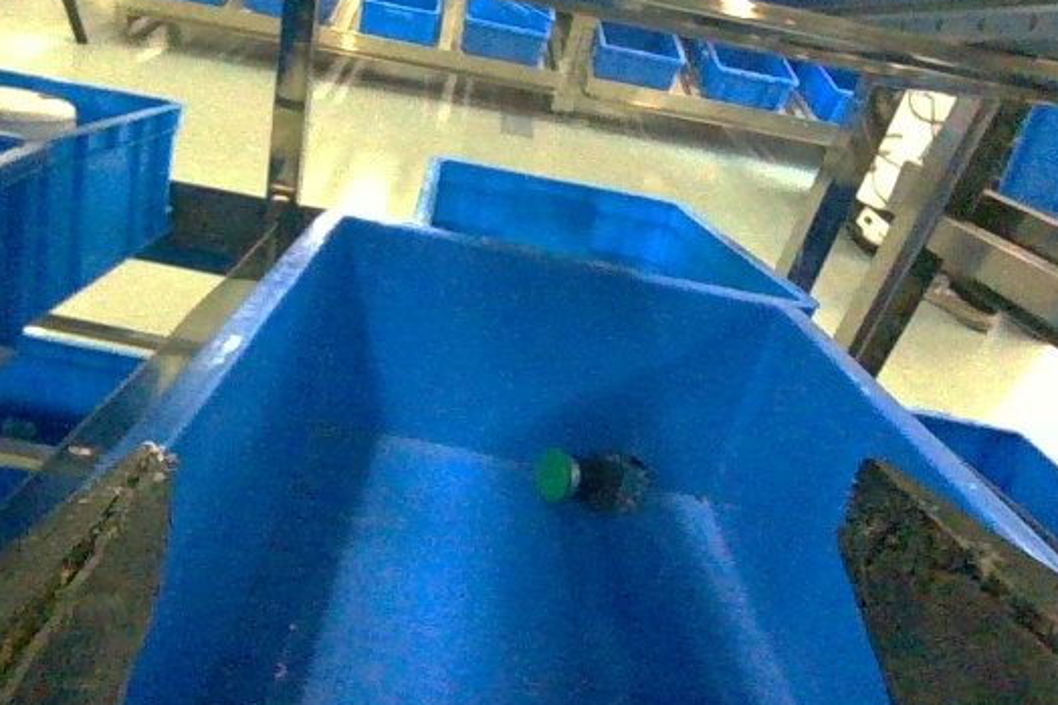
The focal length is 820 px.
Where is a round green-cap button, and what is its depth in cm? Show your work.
Position in the image: (560, 469)
Edges: (557, 449), (557, 501)
Apparent span = 501 - 449 = 52 px
Physical span ≈ 3.7 cm
Distance from the camera = focal length · physical span / apparent span = 820 · 3.7 / 52 = 58.3 cm
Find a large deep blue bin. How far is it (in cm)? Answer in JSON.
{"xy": [374, 594], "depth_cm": 48.4}
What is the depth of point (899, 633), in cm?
8.9
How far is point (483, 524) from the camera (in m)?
0.562
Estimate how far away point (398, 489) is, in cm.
58.0
